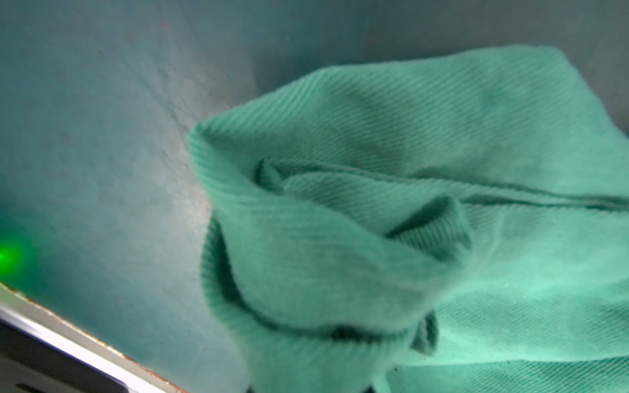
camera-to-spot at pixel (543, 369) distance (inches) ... 4
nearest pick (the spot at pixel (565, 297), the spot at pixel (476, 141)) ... spot at pixel (476, 141)
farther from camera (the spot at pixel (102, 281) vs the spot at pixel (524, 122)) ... spot at pixel (102, 281)
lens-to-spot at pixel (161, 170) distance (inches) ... 3
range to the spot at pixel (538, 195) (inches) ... 3
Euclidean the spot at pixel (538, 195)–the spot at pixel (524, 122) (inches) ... 1
